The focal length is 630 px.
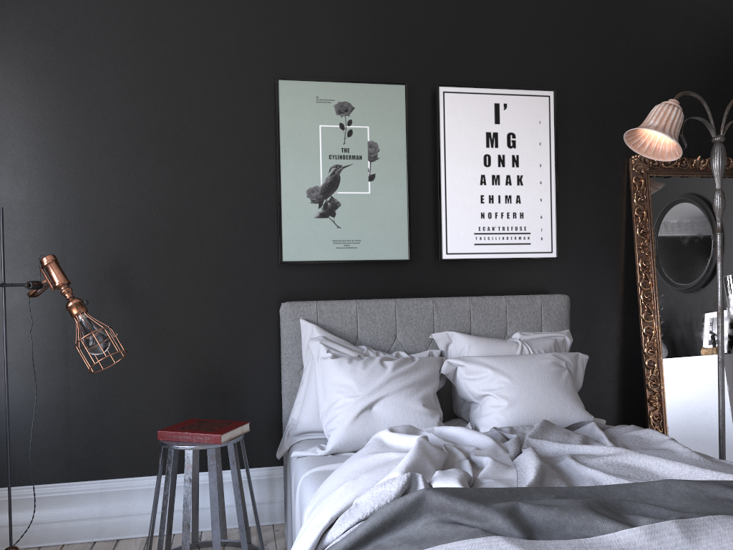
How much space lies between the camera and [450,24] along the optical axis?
12.9 ft

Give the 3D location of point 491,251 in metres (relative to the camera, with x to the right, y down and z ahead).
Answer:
(0.78, -0.23, 3.94)

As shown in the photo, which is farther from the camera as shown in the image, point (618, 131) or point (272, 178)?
point (618, 131)

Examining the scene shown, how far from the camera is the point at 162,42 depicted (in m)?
3.59

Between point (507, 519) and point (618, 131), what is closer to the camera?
point (507, 519)

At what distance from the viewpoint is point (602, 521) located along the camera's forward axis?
1.73 metres

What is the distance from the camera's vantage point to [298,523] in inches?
109

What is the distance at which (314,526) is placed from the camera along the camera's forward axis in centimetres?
211

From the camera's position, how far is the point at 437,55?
391 centimetres

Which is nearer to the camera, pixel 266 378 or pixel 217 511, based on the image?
pixel 217 511

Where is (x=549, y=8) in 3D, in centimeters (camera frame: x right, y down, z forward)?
(117, -178, 406)

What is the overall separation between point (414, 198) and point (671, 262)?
1.77m

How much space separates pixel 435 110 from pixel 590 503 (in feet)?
8.90

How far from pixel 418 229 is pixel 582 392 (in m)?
1.52

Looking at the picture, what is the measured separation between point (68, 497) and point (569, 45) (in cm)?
405

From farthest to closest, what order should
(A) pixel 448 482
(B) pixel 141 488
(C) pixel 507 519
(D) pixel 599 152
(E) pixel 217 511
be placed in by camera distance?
1. (D) pixel 599 152
2. (B) pixel 141 488
3. (E) pixel 217 511
4. (A) pixel 448 482
5. (C) pixel 507 519

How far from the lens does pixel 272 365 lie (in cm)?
373

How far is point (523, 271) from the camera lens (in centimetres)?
404

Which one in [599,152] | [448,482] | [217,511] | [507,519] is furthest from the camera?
[599,152]

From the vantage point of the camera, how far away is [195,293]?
3639 millimetres

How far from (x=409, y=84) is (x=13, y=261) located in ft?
8.13

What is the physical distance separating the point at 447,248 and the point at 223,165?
1417 mm

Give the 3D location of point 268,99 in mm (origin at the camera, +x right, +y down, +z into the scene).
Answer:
(-571, -1098, 3711)
